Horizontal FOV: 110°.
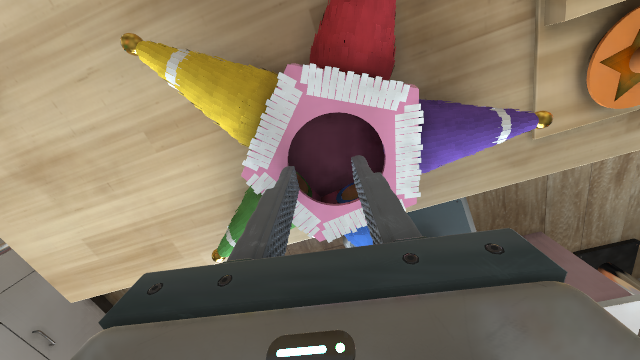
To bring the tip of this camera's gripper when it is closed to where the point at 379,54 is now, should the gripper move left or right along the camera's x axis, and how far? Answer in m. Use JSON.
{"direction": "right", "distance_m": 0.046}

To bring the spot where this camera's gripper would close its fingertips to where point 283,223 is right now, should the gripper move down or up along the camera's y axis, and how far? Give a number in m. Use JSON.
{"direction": "down", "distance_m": 0.032}

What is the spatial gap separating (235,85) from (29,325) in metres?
1.854

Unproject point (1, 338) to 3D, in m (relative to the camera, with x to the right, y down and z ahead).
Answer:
(-1.466, 0.730, 1.052)

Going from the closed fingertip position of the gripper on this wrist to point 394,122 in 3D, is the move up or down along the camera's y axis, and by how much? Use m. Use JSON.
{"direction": "up", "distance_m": 0.044}

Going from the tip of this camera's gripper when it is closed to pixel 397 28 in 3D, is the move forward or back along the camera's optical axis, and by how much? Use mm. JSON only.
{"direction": "forward", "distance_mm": 48}

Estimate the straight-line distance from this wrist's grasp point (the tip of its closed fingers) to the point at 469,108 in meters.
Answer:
0.162

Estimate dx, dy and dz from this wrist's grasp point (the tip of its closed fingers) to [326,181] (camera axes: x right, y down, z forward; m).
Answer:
(0.005, 0.008, 0.119)

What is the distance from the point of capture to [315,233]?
24.5 centimetres

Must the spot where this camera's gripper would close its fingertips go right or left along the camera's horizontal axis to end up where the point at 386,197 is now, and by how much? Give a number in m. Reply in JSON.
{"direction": "right", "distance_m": 0.032}

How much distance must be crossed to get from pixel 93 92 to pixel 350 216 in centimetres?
35.3

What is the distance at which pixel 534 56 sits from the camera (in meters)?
0.264

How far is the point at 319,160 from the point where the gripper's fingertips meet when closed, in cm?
10.9

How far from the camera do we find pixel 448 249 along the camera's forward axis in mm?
70

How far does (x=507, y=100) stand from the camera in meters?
0.285

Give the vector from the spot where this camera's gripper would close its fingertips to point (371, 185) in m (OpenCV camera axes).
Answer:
(0.028, 0.009, -0.067)

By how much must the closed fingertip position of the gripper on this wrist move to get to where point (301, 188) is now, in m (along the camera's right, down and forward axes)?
(-0.026, 0.016, 0.060)

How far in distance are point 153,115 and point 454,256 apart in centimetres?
36.1

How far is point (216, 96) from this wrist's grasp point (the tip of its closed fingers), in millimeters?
121

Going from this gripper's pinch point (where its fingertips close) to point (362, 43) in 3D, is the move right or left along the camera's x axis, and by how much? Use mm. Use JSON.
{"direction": "right", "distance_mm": 30}
